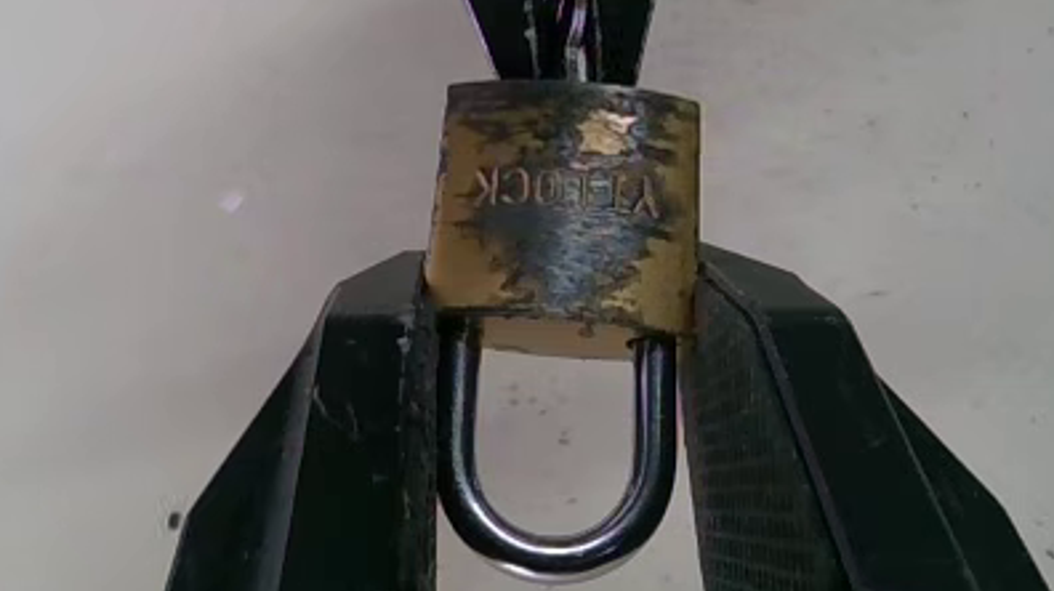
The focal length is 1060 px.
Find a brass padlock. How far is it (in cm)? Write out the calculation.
Pixel: (568, 198)
Opposite edges: (436, 209), (696, 229)
Apparent size = sqrt((696 - 436)^2 + (229 - 209)^2) = 261 px
True size ≈ 2.2 cm
Distance from the camera = focal length * true size / apparent size = 1060 * 2.2 / 261 = 8.9 cm
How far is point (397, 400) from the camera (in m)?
0.072
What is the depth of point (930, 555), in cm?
5.9
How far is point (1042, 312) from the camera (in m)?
0.153
